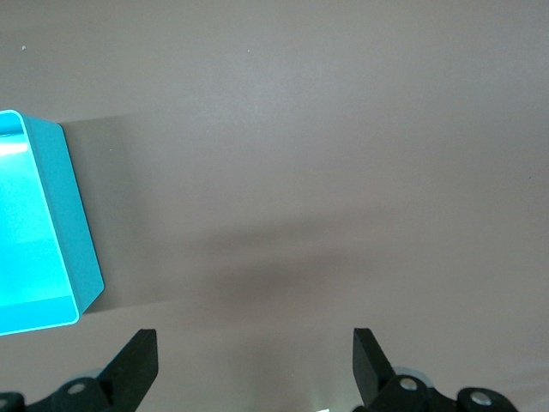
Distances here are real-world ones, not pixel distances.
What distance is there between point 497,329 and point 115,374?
74.7cm

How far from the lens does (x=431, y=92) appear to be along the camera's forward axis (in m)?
0.557

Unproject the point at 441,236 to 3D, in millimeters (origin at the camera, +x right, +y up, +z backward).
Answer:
(302, -49, -608)

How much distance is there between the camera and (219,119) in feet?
1.830

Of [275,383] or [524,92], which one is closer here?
[524,92]

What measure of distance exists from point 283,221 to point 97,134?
35.0 centimetres

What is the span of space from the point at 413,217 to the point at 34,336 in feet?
2.445

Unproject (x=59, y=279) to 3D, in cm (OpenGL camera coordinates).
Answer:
(-39.9, -12.8, -60.4)

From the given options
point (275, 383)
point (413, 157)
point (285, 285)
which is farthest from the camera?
point (275, 383)

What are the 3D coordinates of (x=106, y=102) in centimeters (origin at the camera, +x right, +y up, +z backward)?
(-28.3, 17.8, -54.8)

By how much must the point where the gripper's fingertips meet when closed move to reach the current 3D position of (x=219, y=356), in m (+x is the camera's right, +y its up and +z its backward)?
(-0.103, -0.224, -0.481)

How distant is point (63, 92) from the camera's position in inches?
21.37

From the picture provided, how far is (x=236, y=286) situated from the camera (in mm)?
617

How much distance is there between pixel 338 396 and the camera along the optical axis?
670 mm

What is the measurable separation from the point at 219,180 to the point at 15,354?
52.2 centimetres

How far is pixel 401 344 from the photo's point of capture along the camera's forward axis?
2.135 feet

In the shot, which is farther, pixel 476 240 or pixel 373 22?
pixel 476 240

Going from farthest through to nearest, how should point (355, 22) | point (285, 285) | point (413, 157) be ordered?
point (285, 285)
point (413, 157)
point (355, 22)

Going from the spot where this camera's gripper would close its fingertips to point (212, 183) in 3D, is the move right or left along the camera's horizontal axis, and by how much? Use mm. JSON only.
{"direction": "left", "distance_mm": 102}

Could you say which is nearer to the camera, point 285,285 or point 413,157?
point 413,157

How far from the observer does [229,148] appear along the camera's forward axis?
56.8cm

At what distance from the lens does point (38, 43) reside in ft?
1.730

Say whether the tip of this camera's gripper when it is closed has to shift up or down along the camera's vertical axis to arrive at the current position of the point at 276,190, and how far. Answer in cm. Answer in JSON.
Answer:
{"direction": "up", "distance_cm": 9.5}

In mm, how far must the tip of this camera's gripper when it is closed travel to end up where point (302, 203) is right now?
436

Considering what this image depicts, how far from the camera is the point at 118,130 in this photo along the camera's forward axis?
55.7 cm

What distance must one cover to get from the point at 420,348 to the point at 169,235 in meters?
0.532

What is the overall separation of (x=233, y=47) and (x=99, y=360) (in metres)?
0.630
